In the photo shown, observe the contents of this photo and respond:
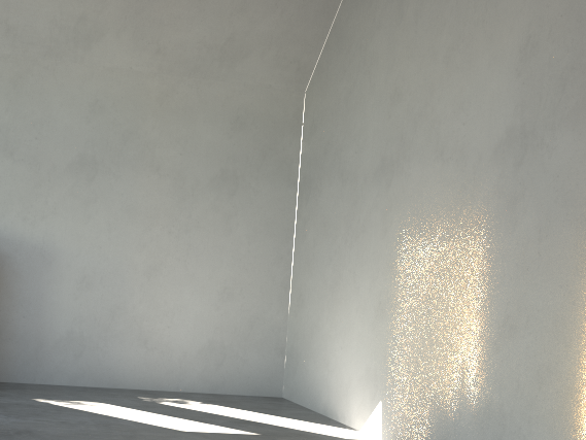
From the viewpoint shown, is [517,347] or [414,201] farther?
[414,201]

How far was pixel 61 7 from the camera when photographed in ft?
20.2

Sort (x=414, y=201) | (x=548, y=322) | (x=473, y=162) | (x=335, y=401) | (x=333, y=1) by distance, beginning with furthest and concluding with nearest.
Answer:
(x=333, y=1)
(x=335, y=401)
(x=414, y=201)
(x=473, y=162)
(x=548, y=322)

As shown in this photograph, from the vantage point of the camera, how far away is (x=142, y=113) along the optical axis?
6.66 meters

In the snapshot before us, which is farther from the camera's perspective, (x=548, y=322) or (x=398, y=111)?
(x=398, y=111)

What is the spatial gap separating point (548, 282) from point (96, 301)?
3452 millimetres

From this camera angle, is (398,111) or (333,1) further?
(333,1)

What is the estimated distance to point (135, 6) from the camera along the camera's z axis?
629 centimetres

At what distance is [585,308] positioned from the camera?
3.91 metres

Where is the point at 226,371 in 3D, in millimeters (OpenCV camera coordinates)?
(-516, 1151, 6810)

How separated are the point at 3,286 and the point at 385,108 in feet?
9.54

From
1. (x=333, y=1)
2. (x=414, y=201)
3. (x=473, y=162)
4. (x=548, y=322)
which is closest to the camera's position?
(x=548, y=322)

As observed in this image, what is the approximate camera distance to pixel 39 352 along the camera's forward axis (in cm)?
631

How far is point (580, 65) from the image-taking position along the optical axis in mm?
4126

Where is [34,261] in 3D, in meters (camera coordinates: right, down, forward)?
(-1.86, 0.29, 6.33)

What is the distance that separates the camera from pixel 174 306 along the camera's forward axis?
6687 millimetres

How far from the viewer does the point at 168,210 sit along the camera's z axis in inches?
264

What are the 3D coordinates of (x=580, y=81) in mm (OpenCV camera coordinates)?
(1194, -572, 4112)

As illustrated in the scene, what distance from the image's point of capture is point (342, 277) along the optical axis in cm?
616

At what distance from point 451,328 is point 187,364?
2511 mm

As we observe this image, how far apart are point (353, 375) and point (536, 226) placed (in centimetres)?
196

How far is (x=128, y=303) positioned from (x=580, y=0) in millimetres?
3731

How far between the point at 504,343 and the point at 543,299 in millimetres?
341
